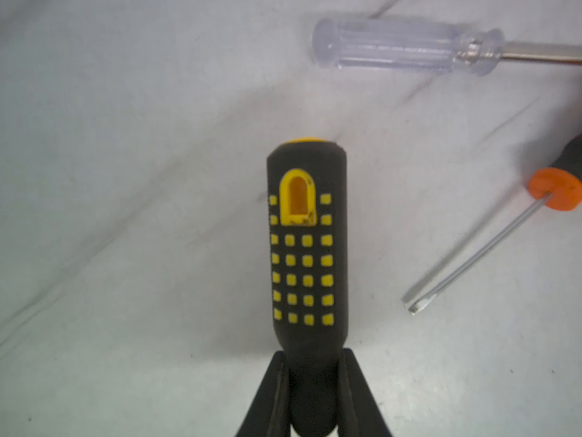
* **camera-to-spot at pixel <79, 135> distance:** 10.7 cm.
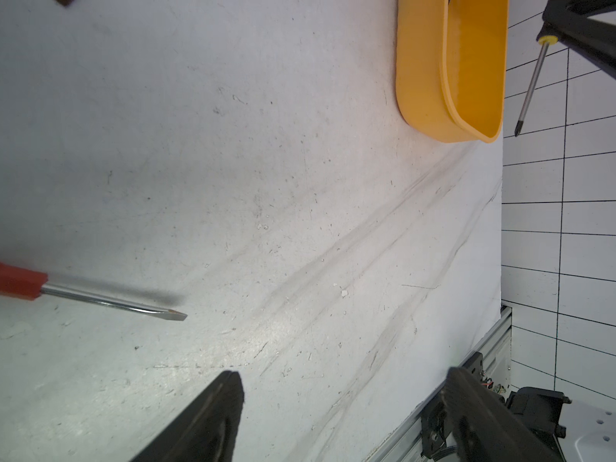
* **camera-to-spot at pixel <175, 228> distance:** 16.6 cm.
